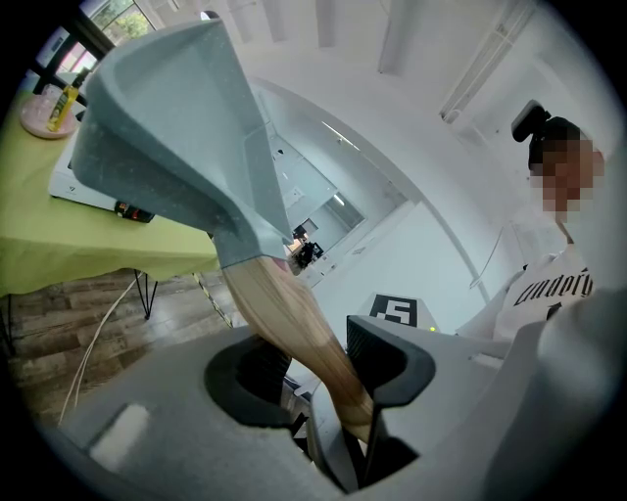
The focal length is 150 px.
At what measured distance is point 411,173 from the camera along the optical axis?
3.977 ft

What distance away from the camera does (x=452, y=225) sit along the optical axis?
45.01 inches

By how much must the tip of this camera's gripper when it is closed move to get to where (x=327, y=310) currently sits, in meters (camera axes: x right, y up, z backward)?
(0.092, -0.488, -1.100)

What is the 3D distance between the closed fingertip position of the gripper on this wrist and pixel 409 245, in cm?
137.3

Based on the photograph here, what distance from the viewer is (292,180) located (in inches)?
136.12

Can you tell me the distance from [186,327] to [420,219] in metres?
2.164

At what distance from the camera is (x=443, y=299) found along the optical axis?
3.746 ft

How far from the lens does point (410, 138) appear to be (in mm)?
1251

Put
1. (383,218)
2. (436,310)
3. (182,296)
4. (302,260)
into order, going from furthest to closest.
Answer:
(302,260) → (383,218) → (436,310) → (182,296)

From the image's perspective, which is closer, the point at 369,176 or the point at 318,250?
the point at 369,176

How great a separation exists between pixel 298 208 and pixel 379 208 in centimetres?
189.6

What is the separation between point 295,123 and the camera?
3335mm

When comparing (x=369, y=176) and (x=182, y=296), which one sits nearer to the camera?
(x=182, y=296)

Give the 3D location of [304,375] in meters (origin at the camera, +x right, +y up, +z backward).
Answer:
(-0.123, -1.321, -1.249)

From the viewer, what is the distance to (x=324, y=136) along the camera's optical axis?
123.55 inches

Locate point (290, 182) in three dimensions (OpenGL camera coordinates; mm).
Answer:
(-632, 1617, -3457)

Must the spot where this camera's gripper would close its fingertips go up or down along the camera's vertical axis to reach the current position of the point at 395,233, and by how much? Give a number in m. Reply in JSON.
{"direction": "up", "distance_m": 0.181}

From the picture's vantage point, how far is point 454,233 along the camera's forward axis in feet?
3.730

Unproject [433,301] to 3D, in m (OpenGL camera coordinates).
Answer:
(1.118, -0.518, -1.149)

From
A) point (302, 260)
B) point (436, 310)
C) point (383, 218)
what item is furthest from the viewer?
point (302, 260)

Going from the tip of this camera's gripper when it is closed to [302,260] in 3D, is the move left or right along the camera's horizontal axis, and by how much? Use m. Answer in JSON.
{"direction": "left", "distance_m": 0.591}

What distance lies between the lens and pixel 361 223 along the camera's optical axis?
3211 millimetres

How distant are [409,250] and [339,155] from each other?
10.473ft

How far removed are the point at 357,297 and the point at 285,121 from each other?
453.2 cm

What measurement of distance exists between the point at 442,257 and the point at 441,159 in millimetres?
1095

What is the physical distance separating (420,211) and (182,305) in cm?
224.4

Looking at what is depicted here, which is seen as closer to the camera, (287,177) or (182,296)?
(182,296)
